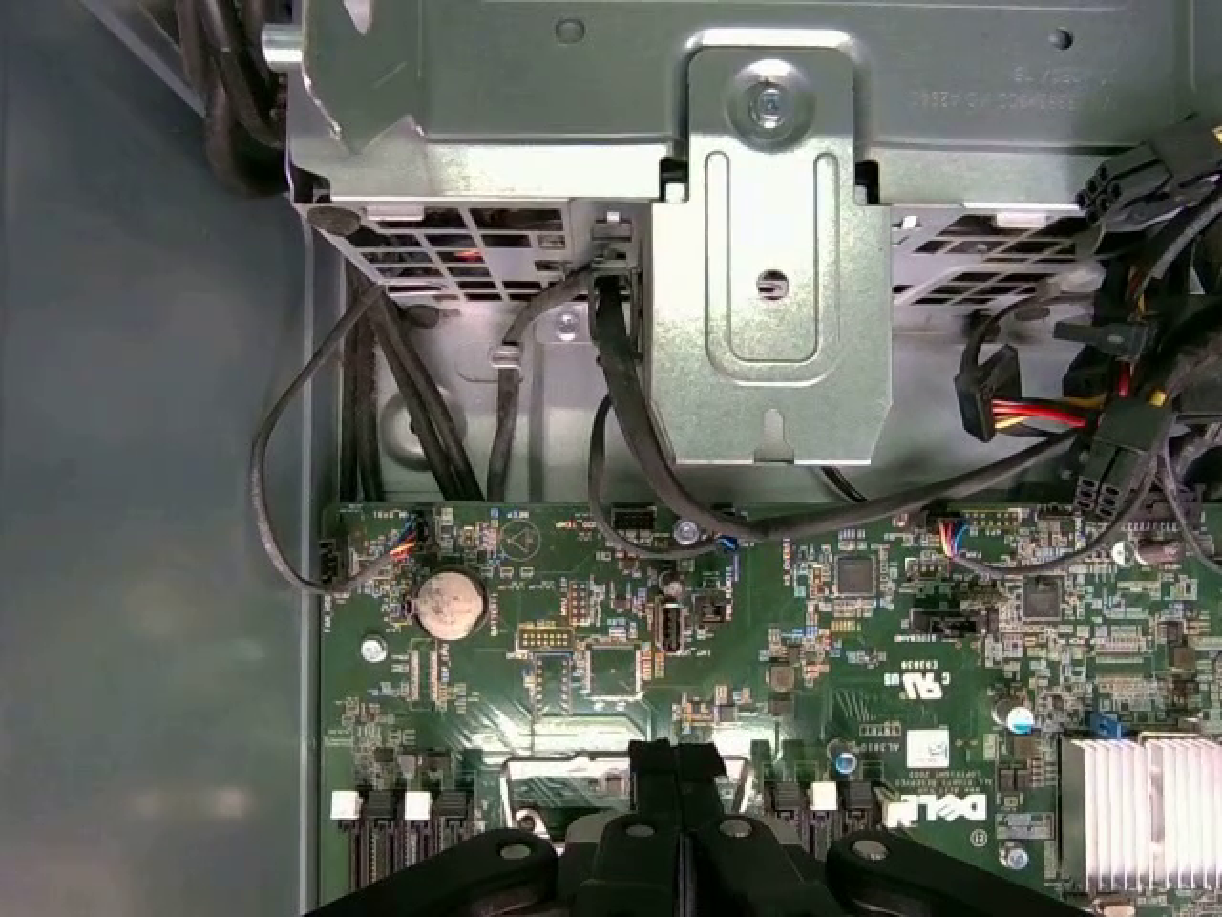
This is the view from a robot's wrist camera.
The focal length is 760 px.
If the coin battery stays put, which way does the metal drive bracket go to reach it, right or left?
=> Left
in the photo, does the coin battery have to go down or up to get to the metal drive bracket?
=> Up
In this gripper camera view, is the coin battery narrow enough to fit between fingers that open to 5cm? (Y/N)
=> Y
